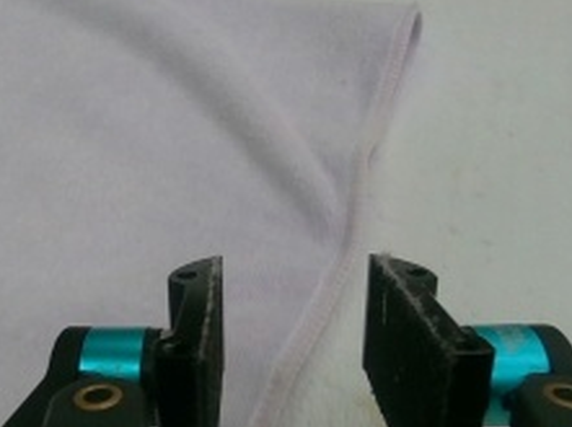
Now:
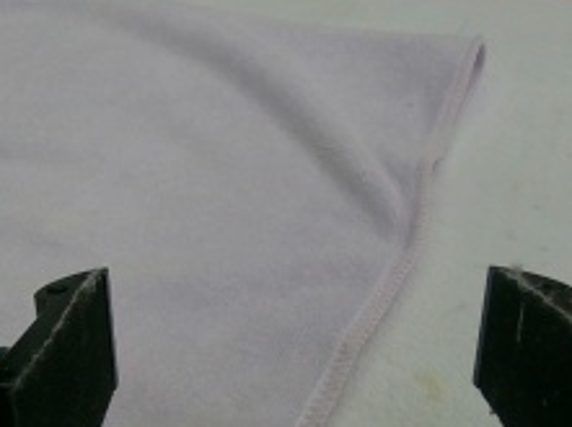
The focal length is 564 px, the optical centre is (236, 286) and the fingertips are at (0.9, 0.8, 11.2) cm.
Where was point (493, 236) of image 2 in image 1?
[435, 232]
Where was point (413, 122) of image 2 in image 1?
[348, 104]
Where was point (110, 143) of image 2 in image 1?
[12, 139]
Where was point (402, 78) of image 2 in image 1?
[335, 53]
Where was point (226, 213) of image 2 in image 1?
[145, 219]
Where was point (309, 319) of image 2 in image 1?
[239, 343]
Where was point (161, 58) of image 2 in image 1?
[70, 34]
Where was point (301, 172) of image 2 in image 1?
[228, 167]
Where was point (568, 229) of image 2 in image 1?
[511, 219]
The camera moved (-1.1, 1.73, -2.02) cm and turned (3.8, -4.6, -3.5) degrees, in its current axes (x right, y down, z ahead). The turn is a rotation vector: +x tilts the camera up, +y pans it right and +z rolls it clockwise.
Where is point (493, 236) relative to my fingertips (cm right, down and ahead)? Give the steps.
Same point in image 1: (435, 232)
Lens distortion: small
Without the rotation = (435, 232) rotated by (-3.8, 4.6, 3.5) degrees = (489, 282)
Disparity in y = 282 − 236 = 46 px
Pixels from centre = 282 − 286 = -4 px
Depth = (focal length × move down − pixels from centre × move ahead) / disparity = (564 × 1.73 − (-4) × (-2.02)) / 46 = (975.72 − 8.08) / 46 = 967.64 / 46 = 21.0 cm
Right of the camera = (x − centre x) × depth / focal length = (493 − 236) × 21.0 / 564 = 9.6 cm
Down from the camera = (y − centre y) × depth / focal length = (236 − 286) × 21.0 / 564 = -1.9 cm
Offset = (right, down, depth) − fingertips = (9.6, -1.9, 21.0) − (0.9, 0.8, 11.2) = (8.7, -2.7, 9.8) cm
Between the fingers? no
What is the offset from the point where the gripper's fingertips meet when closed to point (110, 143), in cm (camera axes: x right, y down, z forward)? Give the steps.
Same point in image 1: (12, 139)
Lens distortion: small
Without the rotation = (12, 139) rotated by (-3.8, 4.6, 3.5) degrees = (74, 170)
Disparity in x = 74 − 110 = -36 px
Pixels from centre = 74 − 236 = -162 px
Depth = (focal length × move right − pixels from centre × move ahead) / disparity = (564 × (-1.1) − (-162) × (-2.02)) / (-36) = (-620.4 − 327.24) / (-36) = -947.64 / (-36) = 26.3 cm
Right of the camera = (x − centre x) × depth / focal length = (110 − 236) × 26.3 / 564 = -5.9 cm
Down from the camera = (y − centre y) × depth / focal length = (143 − 286) × 26.3 / 564 = -6.7 cm
Offset = (right, down, depth) − fingertips = (-5.9, -6.7, 26.3) − (0.9, 0.8, 11.2) = (-6.8, -7.5, 15.1) cm
Between the fingers? no
